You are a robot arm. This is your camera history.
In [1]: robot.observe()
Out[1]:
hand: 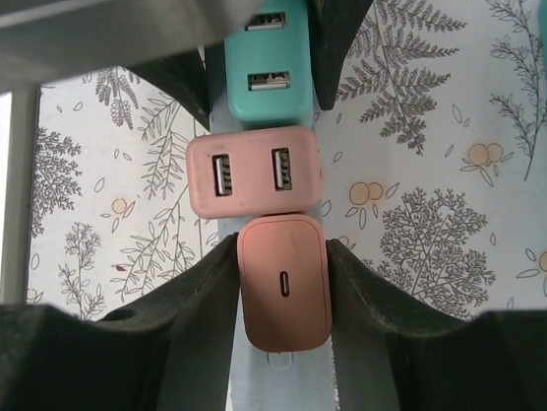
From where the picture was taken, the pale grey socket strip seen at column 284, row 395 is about seventeen centimetres away.
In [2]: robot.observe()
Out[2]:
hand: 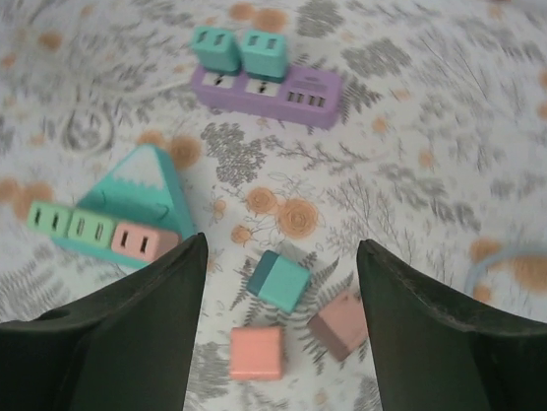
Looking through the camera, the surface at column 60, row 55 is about fifty centimetres away.
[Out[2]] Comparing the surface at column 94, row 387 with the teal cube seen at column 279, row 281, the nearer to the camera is the surface at column 94, row 387.
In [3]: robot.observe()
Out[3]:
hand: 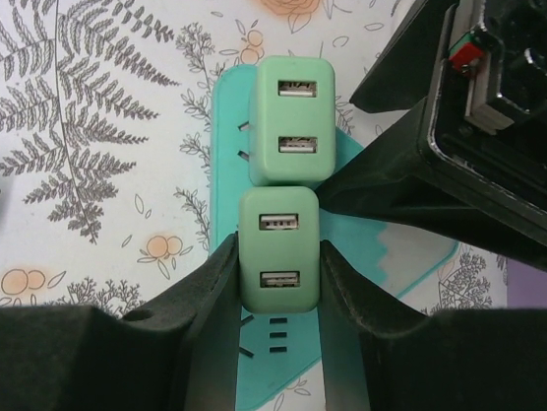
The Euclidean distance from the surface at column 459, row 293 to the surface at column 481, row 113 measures nineteen centimetres.
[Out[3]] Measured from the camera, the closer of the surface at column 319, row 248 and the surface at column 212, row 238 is the surface at column 319, row 248.
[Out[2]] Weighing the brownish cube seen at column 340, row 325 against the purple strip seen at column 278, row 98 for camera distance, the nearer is the brownish cube.
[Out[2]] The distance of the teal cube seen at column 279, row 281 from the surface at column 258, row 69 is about twenty-one centimetres.
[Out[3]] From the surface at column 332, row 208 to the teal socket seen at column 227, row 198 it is five centimetres.
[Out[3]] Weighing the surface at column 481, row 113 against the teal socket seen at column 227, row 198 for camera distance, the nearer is the surface at column 481, row 113.
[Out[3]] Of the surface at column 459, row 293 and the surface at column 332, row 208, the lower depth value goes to the surface at column 332, row 208.
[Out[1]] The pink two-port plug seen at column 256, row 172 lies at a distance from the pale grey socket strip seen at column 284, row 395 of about ten centimetres.
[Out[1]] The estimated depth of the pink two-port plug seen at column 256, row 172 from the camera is eleven centimetres.
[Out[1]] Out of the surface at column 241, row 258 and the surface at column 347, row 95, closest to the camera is the surface at column 241, row 258.
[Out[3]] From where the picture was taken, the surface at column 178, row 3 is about nineteen centimetres away.
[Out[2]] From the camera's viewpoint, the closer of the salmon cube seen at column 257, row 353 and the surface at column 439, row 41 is the salmon cube seen at column 257, row 353.
